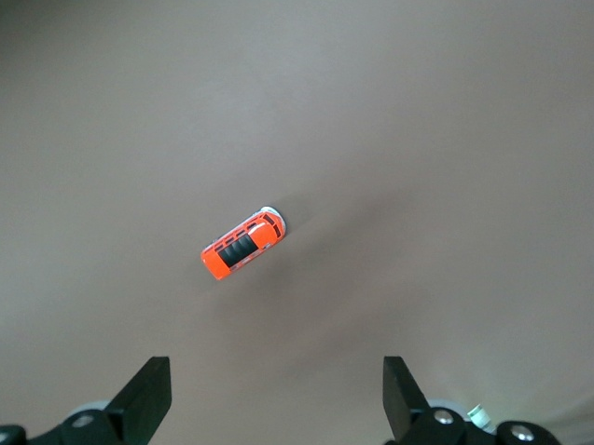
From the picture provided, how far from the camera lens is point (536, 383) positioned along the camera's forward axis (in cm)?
60.7

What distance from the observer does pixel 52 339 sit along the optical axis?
0.573 metres

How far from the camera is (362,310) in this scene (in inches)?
22.47

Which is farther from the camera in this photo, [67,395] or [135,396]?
[67,395]

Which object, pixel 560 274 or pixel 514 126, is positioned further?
pixel 560 274

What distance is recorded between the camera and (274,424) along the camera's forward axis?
615mm

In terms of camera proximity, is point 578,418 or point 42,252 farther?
point 578,418

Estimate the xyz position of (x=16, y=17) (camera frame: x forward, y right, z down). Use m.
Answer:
(0.470, -0.360, -0.264)

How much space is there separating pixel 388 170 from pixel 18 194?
0.535 m

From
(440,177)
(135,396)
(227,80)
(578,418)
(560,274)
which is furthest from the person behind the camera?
(578,418)

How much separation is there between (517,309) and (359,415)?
316 mm

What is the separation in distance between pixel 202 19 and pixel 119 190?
262 millimetres

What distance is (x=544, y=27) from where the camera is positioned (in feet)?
1.581

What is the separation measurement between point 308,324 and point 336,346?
61 millimetres

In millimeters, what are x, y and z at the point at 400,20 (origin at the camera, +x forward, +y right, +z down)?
(478, 137, -268)

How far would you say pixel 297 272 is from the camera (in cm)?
55.6

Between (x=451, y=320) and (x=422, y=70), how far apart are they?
15.15 inches

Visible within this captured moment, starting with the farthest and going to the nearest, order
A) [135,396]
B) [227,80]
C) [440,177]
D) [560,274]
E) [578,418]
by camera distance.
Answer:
[578,418], [560,274], [440,177], [227,80], [135,396]

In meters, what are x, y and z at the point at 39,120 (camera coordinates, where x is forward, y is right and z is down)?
(0.499, -0.355, -0.141)

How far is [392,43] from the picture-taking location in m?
0.484

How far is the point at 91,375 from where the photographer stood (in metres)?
0.589

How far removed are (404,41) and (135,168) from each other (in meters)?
0.411

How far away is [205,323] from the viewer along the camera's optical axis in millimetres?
573
